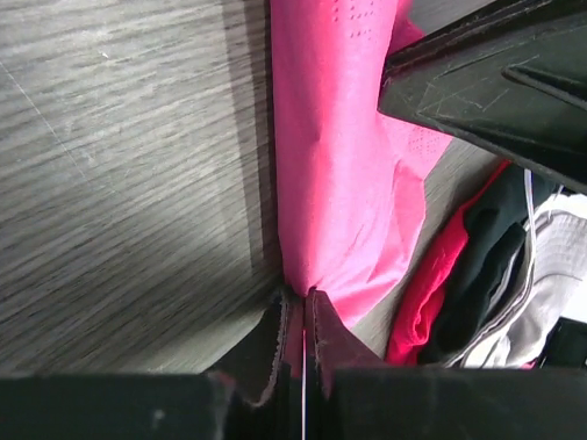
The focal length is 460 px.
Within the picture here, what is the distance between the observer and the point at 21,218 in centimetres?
7.7

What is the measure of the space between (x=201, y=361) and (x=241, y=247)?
3.6 cm

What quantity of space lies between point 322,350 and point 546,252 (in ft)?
1.116

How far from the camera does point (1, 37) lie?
0.217ft

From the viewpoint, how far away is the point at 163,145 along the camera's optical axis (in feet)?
0.308

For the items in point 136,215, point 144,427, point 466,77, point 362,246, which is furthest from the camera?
point 362,246

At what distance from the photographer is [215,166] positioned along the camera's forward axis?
10.7cm

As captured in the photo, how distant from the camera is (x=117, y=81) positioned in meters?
0.082

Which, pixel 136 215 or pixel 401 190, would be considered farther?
pixel 401 190

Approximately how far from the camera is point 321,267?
0.441 ft

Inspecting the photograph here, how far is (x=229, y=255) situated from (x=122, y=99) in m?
0.053

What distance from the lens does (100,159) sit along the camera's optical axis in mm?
85

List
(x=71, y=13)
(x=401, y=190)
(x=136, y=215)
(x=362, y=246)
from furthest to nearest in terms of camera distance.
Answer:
1. (x=401, y=190)
2. (x=362, y=246)
3. (x=136, y=215)
4. (x=71, y=13)

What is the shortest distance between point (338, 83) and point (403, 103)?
1.46 inches

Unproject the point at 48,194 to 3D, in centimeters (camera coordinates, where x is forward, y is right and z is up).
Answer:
(7.9, -4.2, 0.4)

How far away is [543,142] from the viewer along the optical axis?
139 millimetres

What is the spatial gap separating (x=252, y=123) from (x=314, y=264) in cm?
4.4

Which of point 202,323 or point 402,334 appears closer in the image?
point 202,323

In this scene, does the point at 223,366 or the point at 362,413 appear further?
the point at 223,366

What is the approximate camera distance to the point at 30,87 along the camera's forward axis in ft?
0.234

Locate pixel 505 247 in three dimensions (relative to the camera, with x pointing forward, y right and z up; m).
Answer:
(0.276, 0.131, -0.017)

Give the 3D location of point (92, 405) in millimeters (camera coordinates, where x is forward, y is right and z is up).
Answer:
(32, -14, -13)
